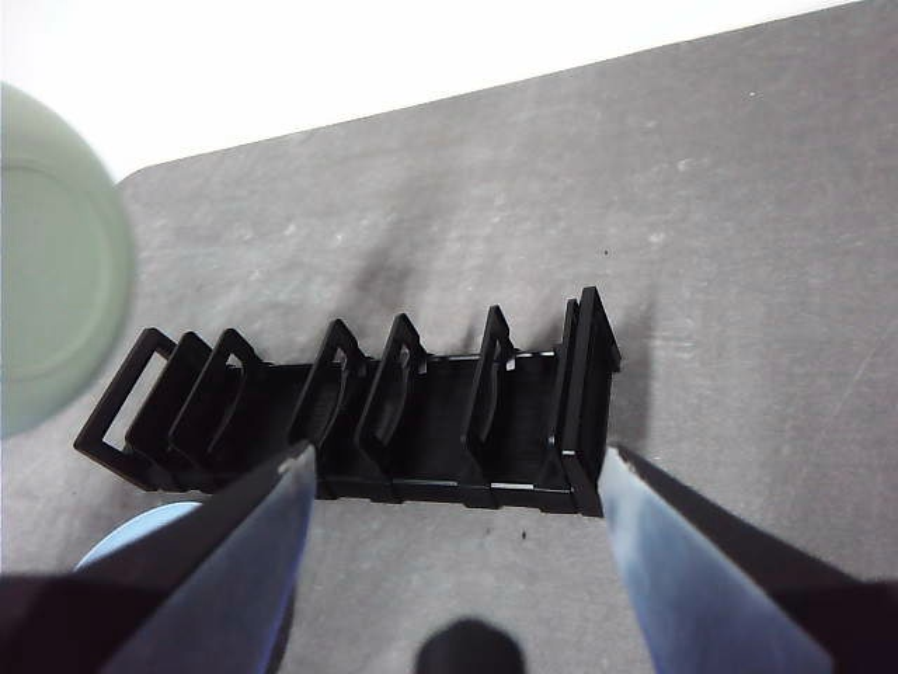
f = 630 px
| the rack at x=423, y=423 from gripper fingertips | 328 millimeters |
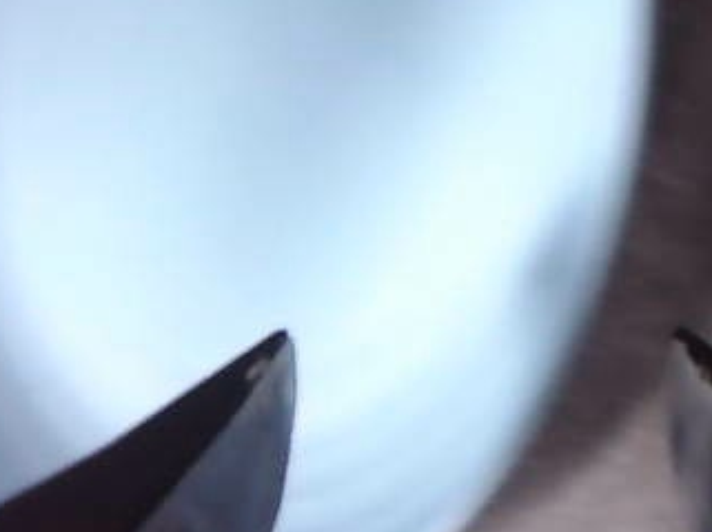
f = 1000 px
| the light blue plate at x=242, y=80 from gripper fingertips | 89 millimeters |
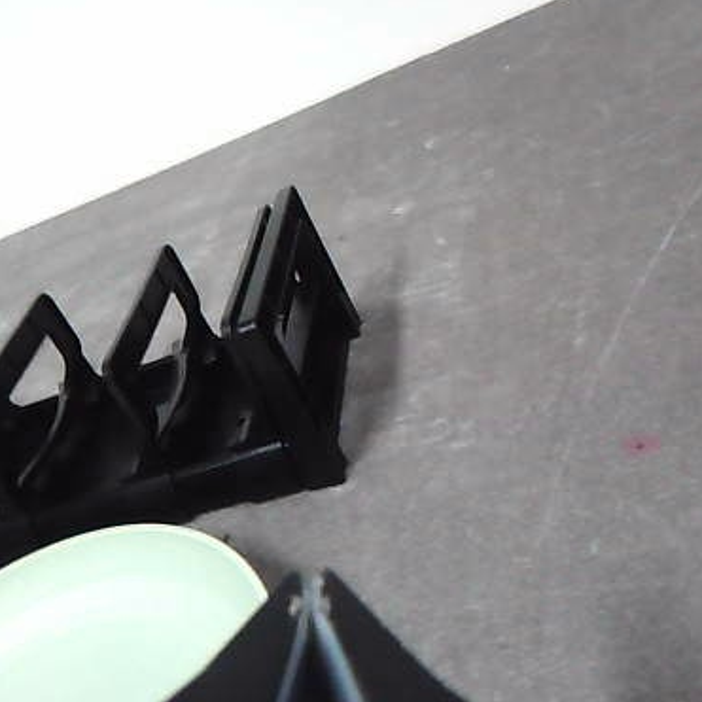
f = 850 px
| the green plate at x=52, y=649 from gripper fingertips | 224 millimeters |
